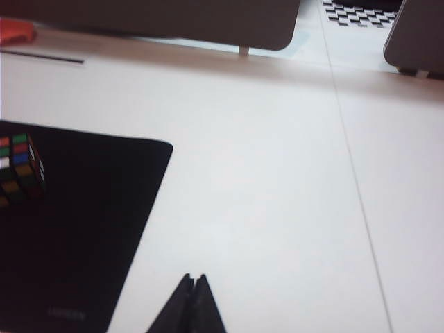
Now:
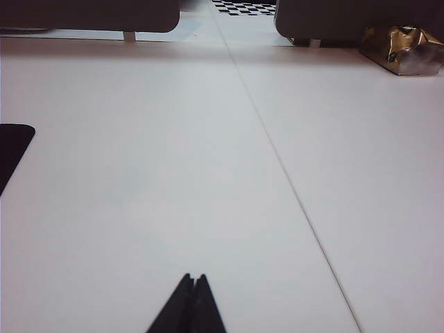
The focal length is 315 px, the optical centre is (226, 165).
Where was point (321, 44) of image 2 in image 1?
[429, 75]
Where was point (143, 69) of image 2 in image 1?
[253, 90]
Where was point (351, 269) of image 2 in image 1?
[403, 322]
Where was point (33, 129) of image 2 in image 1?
[172, 146]
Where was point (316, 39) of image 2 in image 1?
[424, 71]
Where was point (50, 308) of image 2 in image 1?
hidden
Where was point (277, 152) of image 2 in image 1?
[361, 199]
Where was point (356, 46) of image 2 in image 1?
out of view
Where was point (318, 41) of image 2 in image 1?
[426, 72]
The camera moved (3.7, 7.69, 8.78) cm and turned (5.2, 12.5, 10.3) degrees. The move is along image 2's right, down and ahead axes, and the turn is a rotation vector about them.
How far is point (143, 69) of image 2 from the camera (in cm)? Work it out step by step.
Same point in image 1: (253, 90)
Lens distortion: small
Corrected for the turn = (253, 90) rotated by (-5.2, -12.5, -10.3) degrees = (173, 122)
Parallax in y = 122 - 69 = 53 px
Pixels from centre = 122 - 165 = -43 px
Depth = (focal length × move down - pixels from centre × move ahead) / parallax = (315 × 7.69 - (-43) × 8.78) / 53 = (2422.35 - (-377.54)) / 53 = 2799.89 / 53 = 52.8 cm
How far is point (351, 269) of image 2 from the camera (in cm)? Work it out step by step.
Same point in image 1: (403, 322)
Lens distortion: small
Corrected for the turn = (403, 322) rotated by (-5.2, -12.5, -10.3) degrees = (352, 314)
Parallax in y = 314 - 269 = 45 px
Pixels from centre = 314 - 165 = 149 px
Depth = (focal length × move down - pixels from centre × move ahead) / parallax = (315 × 7.69 - 149 × 8.78) / 45 = (2422.35 - 1308.22) / 45 = 1114.13 / 45 = 24.8 cm
